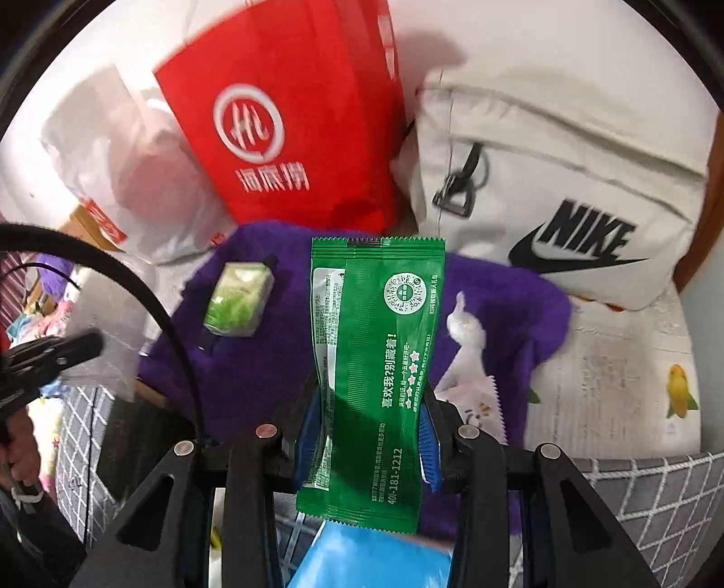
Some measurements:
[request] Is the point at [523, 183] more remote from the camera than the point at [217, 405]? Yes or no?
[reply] no
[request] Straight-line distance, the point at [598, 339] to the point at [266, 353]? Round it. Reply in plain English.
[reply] 32 cm
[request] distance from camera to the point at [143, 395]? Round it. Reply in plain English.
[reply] Somewhere near 17 cm.
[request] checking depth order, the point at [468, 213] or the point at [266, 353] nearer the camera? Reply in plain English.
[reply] The point at [468, 213] is the nearer one.
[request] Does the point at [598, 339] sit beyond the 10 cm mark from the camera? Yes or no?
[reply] yes
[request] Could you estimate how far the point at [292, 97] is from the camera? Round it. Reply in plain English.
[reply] Estimated at 17 cm.
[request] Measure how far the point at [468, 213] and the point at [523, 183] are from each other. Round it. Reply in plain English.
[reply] ~5 cm
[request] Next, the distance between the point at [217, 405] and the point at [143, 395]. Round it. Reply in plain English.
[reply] About 7 cm apart.
